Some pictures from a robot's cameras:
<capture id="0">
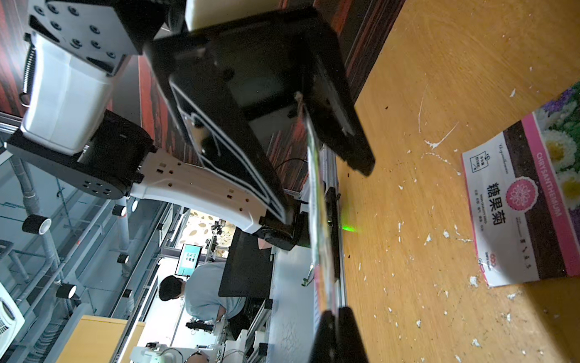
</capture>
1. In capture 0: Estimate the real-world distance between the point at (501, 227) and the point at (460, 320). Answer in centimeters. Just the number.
7.9
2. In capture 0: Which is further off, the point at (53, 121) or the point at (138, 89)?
point at (138, 89)
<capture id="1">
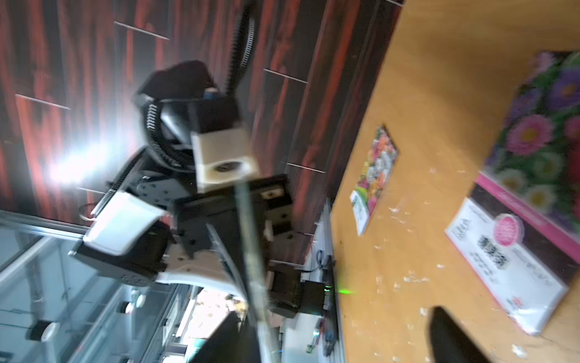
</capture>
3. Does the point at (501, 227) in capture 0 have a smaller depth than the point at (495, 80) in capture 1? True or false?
true
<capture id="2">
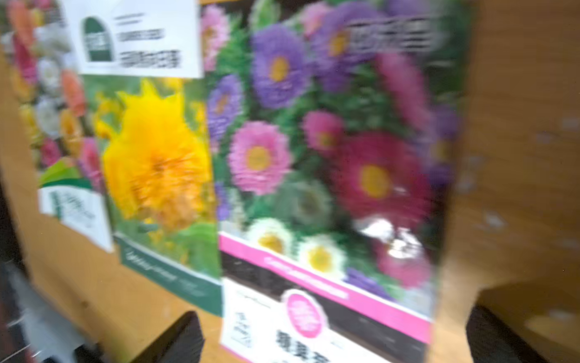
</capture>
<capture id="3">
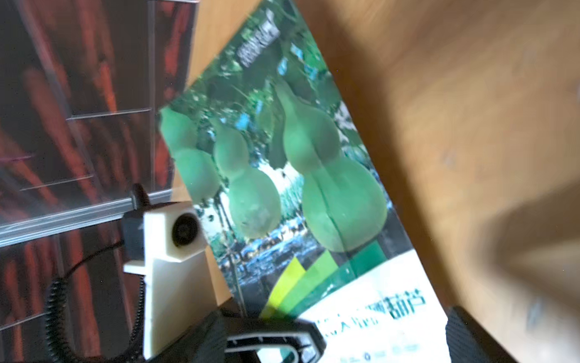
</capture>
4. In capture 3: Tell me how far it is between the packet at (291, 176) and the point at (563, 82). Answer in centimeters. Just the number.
10.4
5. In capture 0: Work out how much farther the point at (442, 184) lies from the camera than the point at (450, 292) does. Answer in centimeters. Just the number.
3.8
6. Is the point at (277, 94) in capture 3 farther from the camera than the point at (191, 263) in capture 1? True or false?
false
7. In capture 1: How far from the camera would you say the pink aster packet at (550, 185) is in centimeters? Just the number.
17.0
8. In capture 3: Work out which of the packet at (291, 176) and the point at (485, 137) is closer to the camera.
point at (485, 137)
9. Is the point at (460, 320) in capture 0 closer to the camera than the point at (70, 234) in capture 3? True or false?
true
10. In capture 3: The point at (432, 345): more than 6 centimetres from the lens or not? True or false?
true
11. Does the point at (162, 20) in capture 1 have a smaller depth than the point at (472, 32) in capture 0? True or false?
false
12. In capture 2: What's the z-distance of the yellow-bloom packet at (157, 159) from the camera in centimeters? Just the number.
17.7
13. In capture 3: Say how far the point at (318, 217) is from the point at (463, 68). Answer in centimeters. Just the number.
8.1
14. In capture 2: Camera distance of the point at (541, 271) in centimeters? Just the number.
7.5
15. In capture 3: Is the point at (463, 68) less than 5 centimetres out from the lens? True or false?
false
